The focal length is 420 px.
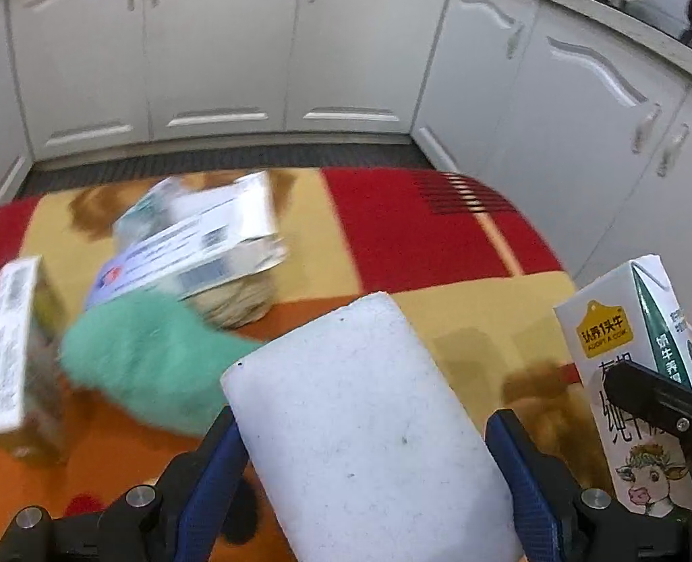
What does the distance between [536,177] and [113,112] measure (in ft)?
4.106

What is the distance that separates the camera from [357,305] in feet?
0.402

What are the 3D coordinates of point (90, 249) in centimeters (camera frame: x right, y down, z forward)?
(-18.9, -2.7, 26.5)

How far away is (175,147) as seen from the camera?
1.282 m

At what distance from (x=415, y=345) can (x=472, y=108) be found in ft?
3.762

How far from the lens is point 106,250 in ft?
0.873

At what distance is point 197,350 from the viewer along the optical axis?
0.179 metres

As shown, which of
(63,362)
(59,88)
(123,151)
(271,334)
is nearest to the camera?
(63,362)

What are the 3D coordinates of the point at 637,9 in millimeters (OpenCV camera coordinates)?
(935, -936, 896)

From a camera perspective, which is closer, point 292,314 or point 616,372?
point 616,372

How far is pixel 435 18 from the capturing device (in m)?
1.144

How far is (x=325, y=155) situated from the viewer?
54.51 inches

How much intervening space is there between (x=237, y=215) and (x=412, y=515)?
0.165 meters

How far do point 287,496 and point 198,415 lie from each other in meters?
0.097

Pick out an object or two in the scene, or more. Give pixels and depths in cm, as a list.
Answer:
- crumpled tan wad (239,307): 22.0 cm

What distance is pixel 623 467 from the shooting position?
13.2 cm

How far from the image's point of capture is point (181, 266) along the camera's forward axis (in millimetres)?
200

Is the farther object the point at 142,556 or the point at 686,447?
the point at 686,447
